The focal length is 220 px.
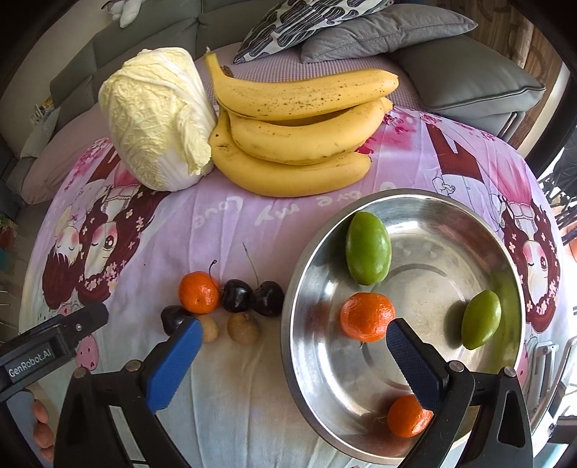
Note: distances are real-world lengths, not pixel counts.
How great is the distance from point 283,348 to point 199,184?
0.666 feet

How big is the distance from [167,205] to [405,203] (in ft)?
0.851

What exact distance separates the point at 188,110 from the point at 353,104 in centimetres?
14.7

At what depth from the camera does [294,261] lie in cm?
19.4

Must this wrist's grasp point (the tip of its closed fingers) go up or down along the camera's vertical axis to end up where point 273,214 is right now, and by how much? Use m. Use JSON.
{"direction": "up", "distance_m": 0.075}

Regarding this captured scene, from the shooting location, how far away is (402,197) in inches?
6.84

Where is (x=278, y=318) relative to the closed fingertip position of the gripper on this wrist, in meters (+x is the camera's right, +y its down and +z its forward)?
(-0.013, 0.017, 0.047)

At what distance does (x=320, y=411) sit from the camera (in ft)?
0.411

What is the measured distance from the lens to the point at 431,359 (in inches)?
2.63

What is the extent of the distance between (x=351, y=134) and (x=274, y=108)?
0.072 m

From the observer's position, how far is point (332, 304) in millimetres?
176

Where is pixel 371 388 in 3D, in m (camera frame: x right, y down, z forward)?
(0.064, 0.111, 0.148)

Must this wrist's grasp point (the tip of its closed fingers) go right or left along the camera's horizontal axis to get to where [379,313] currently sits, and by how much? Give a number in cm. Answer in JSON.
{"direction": "right", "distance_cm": 5.8}

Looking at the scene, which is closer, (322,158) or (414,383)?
(414,383)

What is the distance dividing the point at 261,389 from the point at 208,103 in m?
0.258

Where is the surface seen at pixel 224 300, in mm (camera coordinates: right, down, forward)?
(-56, 39, 173)

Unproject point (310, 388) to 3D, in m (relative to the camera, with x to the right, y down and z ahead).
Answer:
(0.012, 0.095, 0.134)

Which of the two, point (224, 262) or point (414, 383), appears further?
point (224, 262)

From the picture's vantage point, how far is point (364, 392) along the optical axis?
0.147m

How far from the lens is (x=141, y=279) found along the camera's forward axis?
19.9cm

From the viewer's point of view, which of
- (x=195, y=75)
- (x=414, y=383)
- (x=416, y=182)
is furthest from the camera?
(x=416, y=182)

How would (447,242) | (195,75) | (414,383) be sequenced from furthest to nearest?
(447,242)
(195,75)
(414,383)

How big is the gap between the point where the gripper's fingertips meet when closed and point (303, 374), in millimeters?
48

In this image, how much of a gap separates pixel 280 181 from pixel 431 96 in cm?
34.7

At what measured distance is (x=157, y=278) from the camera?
19.8 centimetres

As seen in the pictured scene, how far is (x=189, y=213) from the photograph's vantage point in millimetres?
222
